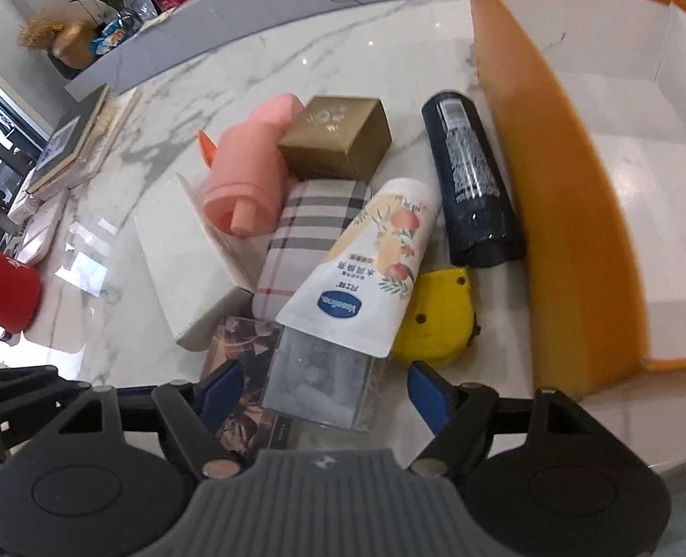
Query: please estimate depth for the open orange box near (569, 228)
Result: 4 inches.
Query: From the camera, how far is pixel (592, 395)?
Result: Roughly 4 inches from the viewpoint.
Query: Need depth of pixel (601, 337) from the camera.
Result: 3 inches.
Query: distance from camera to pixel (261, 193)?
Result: Estimated at 9 inches.
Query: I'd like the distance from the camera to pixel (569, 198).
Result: Pixel (569, 198) sits about 4 inches away.
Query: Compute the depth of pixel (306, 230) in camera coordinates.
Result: 9 inches or so.
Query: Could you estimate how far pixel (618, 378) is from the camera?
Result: Somewhere near 3 inches.
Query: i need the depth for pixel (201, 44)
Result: About 58 inches from the camera.
